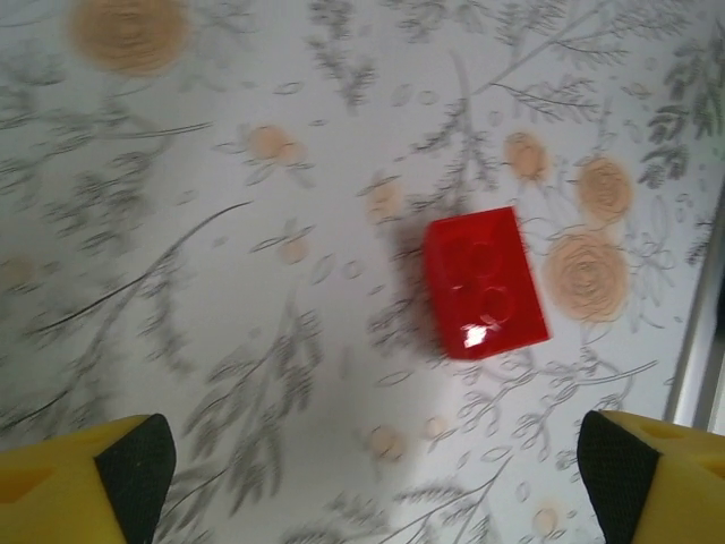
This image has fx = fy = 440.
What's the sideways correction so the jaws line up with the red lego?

right by 0.039 metres

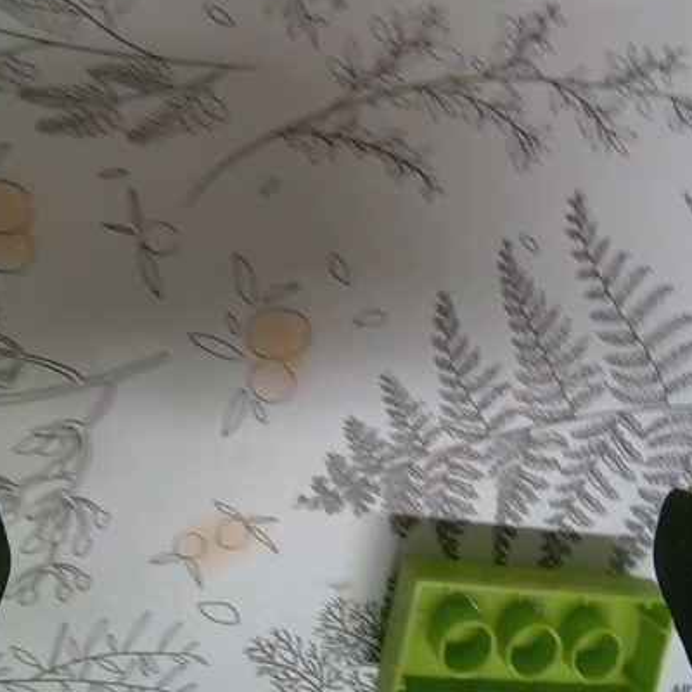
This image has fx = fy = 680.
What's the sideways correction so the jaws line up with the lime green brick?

right by 0.033 metres

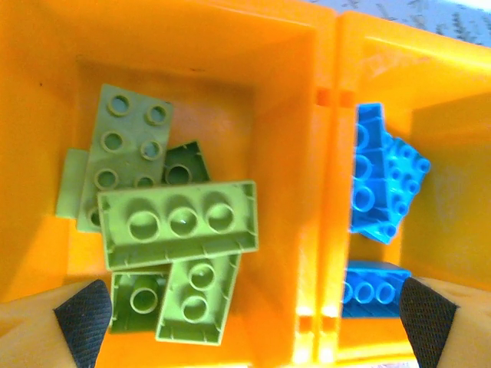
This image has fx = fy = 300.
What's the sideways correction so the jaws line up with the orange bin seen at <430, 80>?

right by 0.093 metres

